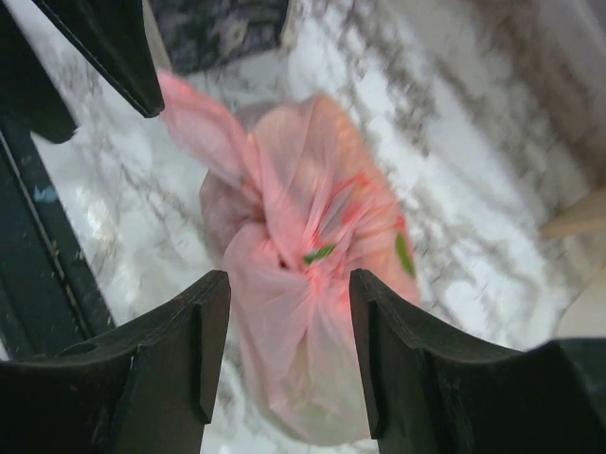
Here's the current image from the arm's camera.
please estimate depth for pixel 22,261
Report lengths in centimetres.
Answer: 35.0
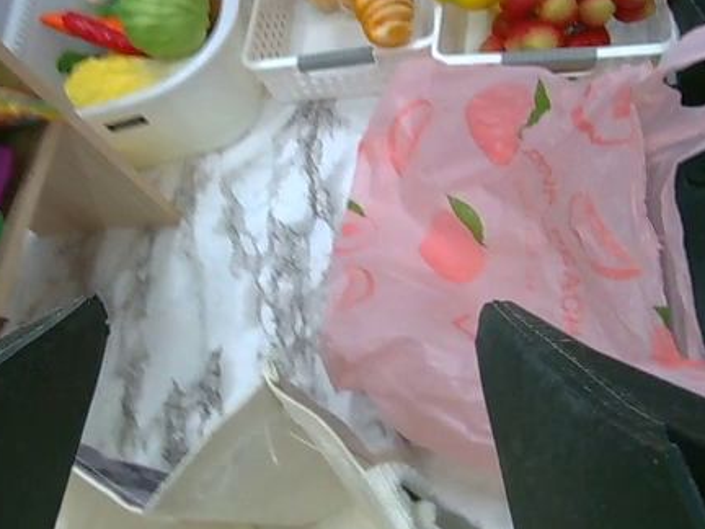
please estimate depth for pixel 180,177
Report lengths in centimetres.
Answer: 73.5
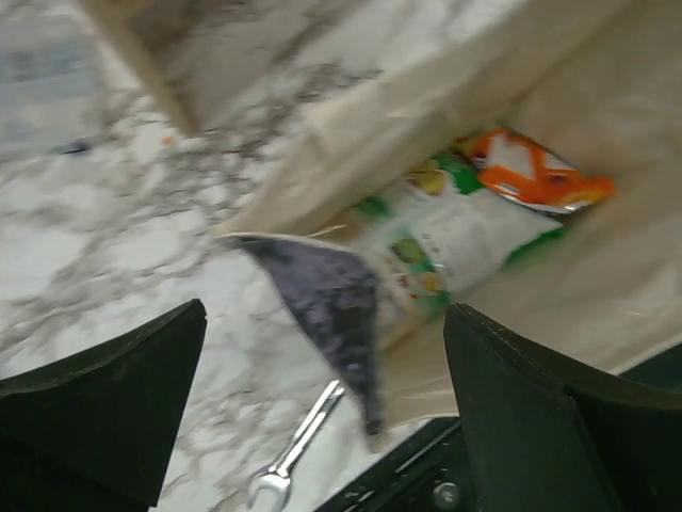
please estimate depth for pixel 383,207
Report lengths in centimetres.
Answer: 42.9
